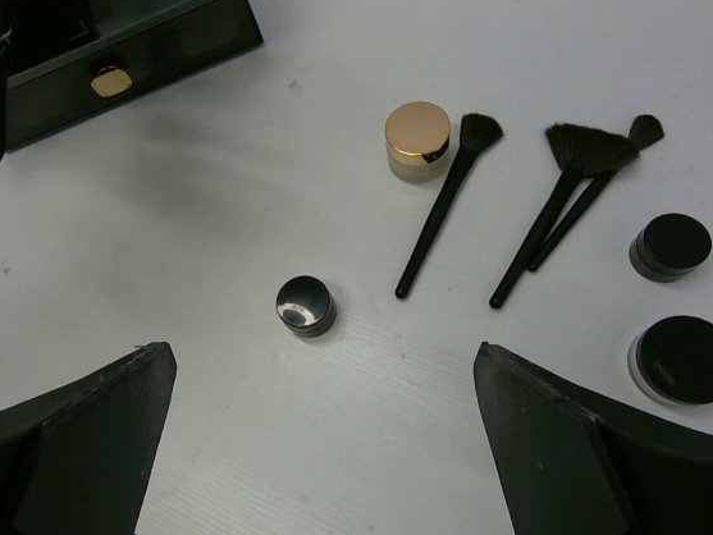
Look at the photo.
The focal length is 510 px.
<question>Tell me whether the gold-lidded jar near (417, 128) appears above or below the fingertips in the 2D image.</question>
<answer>above</answer>
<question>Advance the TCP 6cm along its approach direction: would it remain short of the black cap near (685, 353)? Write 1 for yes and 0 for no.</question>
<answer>1</answer>
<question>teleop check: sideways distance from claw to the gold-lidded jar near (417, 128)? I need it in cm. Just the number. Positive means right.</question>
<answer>8.0</answer>
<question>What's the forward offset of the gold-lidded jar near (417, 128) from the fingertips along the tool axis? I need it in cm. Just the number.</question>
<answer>29.5</answer>
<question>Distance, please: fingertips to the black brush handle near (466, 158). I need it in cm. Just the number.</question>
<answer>35.2</answer>
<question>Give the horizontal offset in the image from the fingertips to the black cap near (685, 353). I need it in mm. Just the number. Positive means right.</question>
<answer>250</answer>
